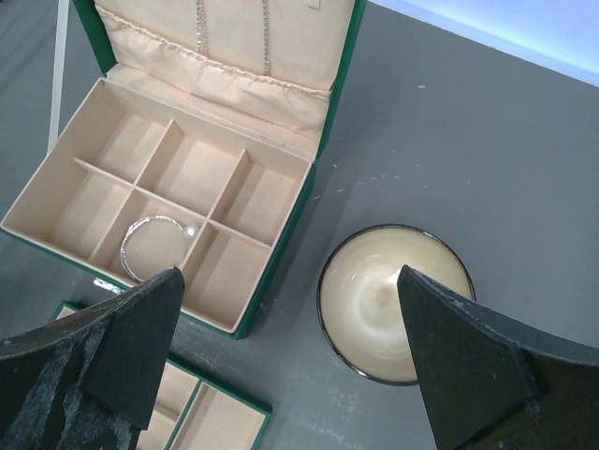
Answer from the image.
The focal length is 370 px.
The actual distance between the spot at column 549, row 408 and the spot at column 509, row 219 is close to 37 cm.
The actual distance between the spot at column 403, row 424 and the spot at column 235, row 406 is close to 15 cm.
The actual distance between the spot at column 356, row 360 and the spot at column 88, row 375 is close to 24 cm.
